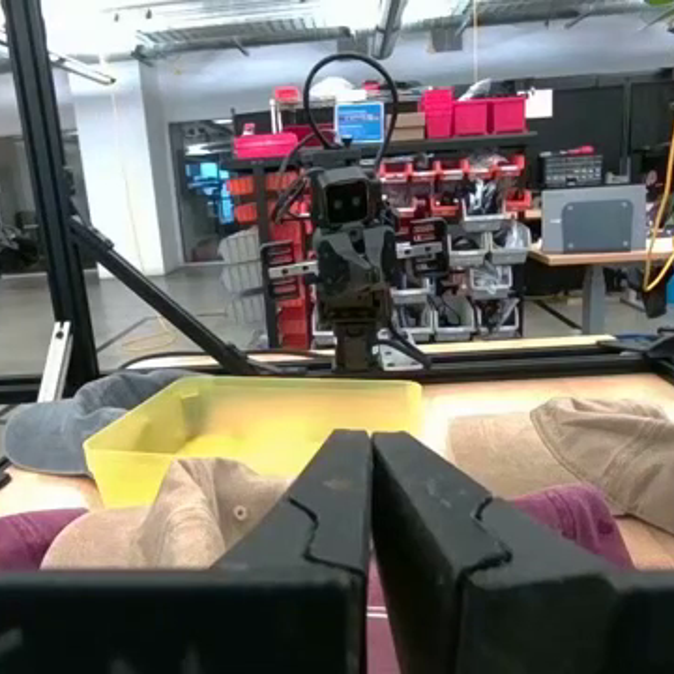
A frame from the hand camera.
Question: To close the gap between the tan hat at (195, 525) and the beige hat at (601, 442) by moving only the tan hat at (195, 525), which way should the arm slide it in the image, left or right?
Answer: right

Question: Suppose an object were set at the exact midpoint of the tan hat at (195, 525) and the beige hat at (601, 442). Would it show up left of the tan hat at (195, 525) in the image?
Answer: no

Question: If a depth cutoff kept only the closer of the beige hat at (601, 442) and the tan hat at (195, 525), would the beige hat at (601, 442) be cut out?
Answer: yes

